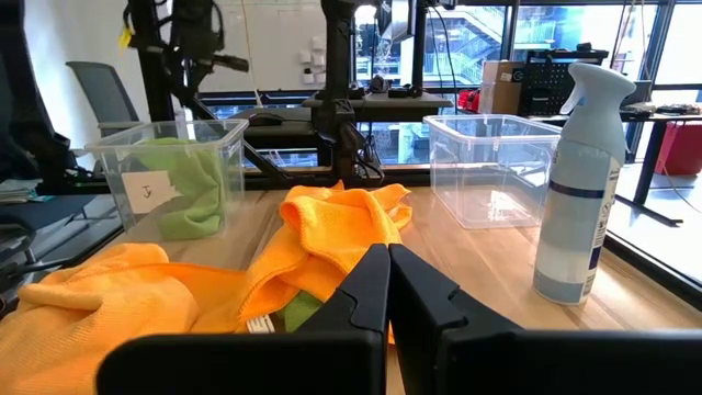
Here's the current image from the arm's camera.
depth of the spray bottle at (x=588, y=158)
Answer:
The spray bottle at (x=588, y=158) lies at roughly 33.0 cm from the camera.
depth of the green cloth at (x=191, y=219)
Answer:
The green cloth at (x=191, y=219) lies at roughly 53.0 cm from the camera.
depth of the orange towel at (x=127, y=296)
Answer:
The orange towel at (x=127, y=296) lies at roughly 29.7 cm from the camera.
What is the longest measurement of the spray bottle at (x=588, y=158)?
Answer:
The real-world length of the spray bottle at (x=588, y=158) comes to approximately 23.8 cm.
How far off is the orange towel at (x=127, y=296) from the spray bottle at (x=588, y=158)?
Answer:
A straight line from the spray bottle at (x=588, y=158) to the orange towel at (x=127, y=296) would be 42.7 cm long.
